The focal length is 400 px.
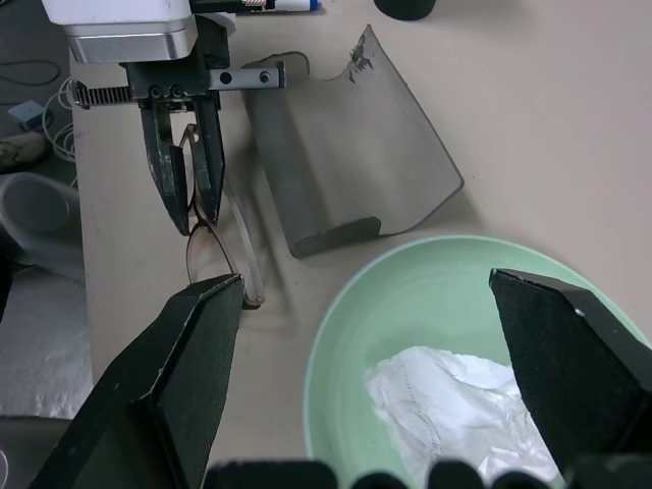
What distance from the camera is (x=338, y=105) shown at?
28.4cm

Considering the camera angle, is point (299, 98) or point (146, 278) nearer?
point (146, 278)

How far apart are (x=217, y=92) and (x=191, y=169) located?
0.049m

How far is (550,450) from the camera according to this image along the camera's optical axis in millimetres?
77

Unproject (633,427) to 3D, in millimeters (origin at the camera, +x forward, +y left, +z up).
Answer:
(61, -48, -28)

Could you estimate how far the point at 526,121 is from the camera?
30.1 centimetres

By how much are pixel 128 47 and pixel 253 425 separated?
6.69 inches

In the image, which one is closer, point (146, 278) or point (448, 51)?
point (146, 278)

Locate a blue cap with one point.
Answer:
(313,4)

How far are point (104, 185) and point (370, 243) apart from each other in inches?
6.43

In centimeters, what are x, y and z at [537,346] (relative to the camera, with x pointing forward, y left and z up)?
(8.2, -4.5, -2.1)

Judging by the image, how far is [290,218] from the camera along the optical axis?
0.234m

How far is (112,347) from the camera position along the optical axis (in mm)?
204

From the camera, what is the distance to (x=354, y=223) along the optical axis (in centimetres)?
23.3

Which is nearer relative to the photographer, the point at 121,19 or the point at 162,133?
the point at 121,19

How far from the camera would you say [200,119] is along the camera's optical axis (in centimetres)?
21.1

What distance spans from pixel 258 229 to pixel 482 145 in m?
0.172

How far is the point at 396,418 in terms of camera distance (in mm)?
188
